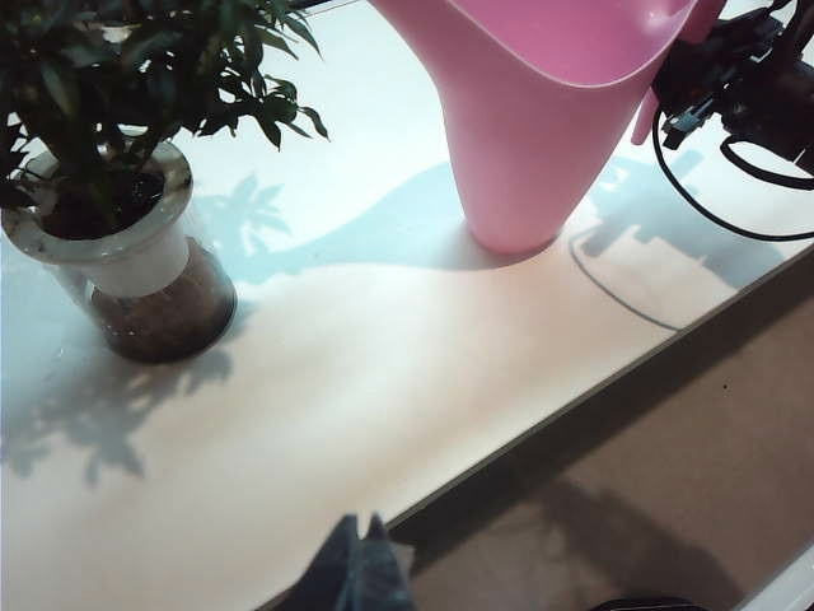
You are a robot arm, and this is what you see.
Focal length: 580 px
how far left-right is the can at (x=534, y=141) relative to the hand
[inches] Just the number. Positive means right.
3.2
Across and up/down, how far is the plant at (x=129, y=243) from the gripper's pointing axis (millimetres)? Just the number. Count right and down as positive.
[-160, 51]
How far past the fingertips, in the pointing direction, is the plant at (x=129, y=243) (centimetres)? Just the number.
24.5
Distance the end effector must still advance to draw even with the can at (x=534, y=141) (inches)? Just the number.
12.5
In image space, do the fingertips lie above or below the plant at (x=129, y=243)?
below
